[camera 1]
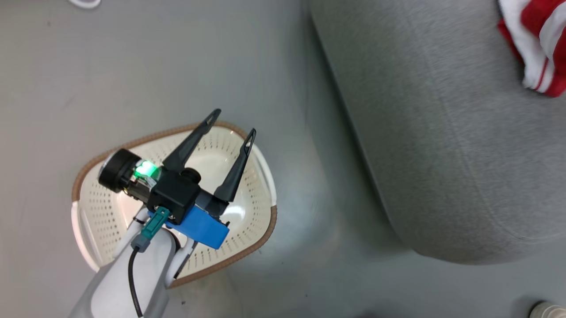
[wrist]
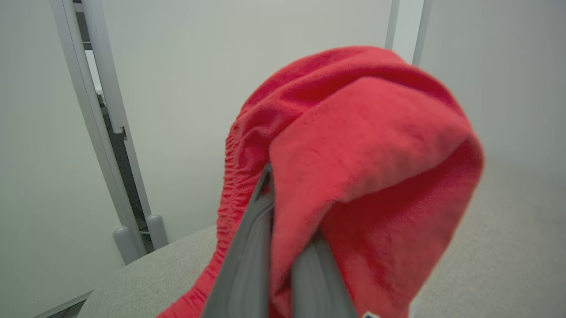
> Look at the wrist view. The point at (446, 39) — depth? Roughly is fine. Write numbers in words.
seven hundred eighty-five millimetres
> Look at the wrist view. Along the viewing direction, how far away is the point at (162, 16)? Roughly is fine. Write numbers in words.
four hundred fifty-eight millimetres
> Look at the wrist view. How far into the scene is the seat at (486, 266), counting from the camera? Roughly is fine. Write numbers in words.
three hundred five millimetres
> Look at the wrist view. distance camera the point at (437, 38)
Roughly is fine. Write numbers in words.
eight hundred eight millimetres
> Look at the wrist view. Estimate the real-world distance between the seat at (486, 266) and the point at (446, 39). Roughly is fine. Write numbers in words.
eight hundred forty-four millimetres
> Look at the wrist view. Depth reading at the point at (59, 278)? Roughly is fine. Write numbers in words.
five hundred one millimetres
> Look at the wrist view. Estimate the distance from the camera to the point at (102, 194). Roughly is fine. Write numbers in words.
five hundred ten millimetres
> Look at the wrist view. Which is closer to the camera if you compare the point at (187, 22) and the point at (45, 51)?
the point at (45, 51)
